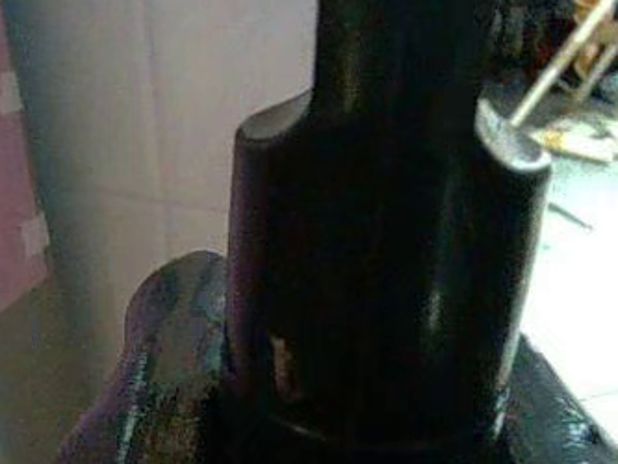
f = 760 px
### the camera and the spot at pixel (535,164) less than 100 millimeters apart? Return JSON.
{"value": true}

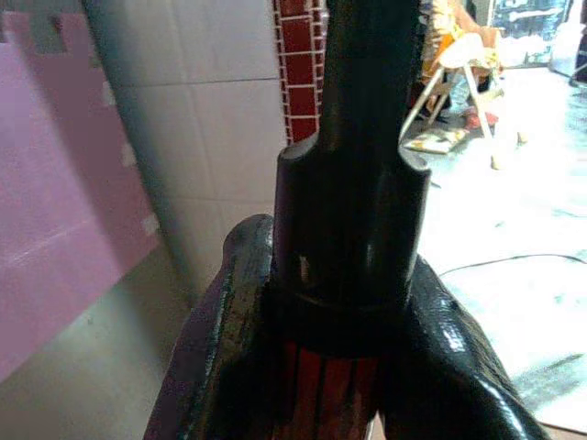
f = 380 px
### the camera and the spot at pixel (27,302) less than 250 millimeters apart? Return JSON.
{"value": false}

